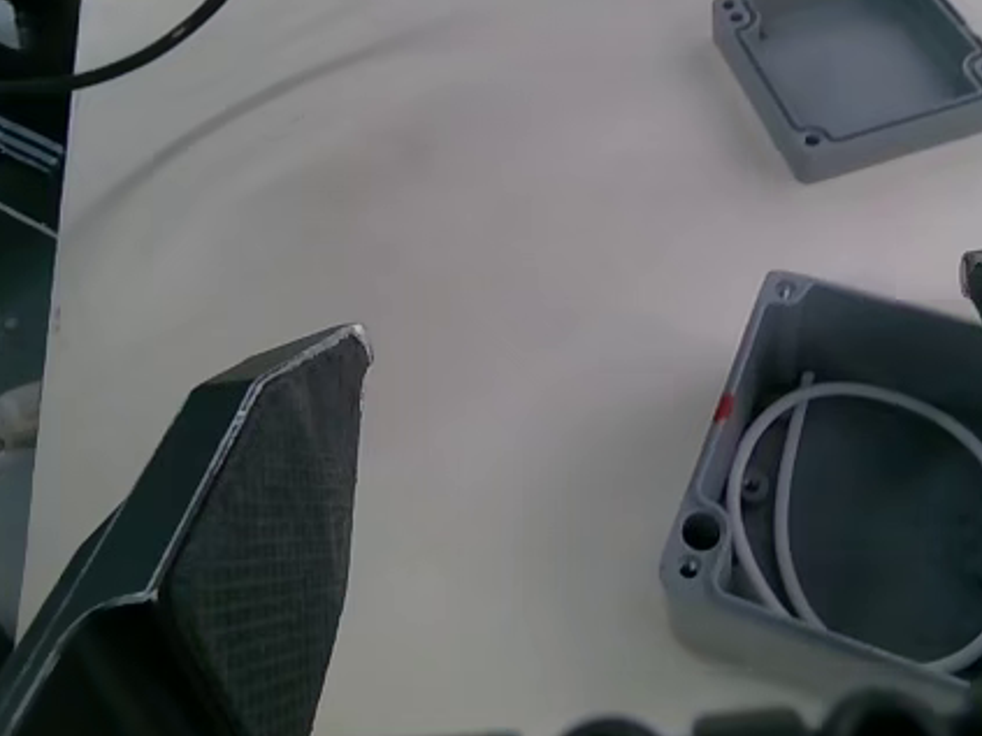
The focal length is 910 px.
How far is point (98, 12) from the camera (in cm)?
34.7
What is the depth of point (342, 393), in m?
0.10
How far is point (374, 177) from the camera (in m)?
0.28
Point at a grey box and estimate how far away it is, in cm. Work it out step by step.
Pixel: (860, 66)
Edge pixels: (749, 95), (969, 29)
Size in pixels = √((969 - 749)² + (95 - 29)²) = 230 px
True size ≈ 7.7 cm
Distance = focal length · true size / size in pixels = 910 · 7.7 / 230 = 30.5 cm
